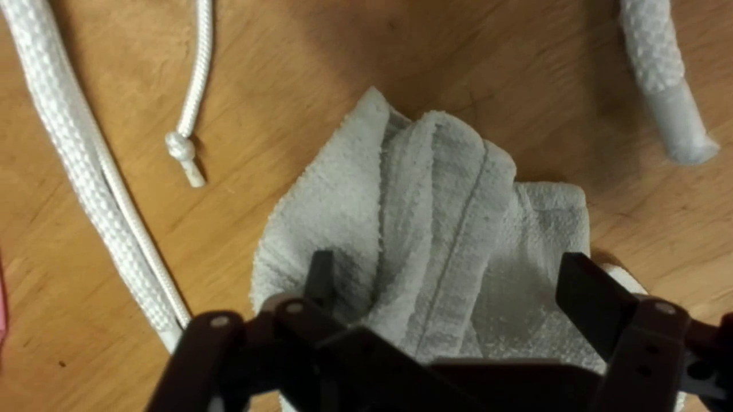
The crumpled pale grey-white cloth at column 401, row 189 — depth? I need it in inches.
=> 6.1
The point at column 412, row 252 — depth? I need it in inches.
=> 5.9
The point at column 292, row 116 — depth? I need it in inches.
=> 7.2
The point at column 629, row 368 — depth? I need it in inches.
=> 3.3
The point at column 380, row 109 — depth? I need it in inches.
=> 6.4
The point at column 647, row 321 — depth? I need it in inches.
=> 4.3
